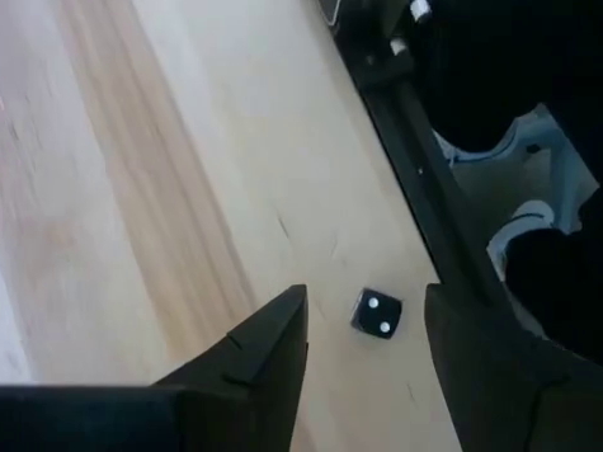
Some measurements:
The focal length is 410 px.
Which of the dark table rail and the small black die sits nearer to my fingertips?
the small black die
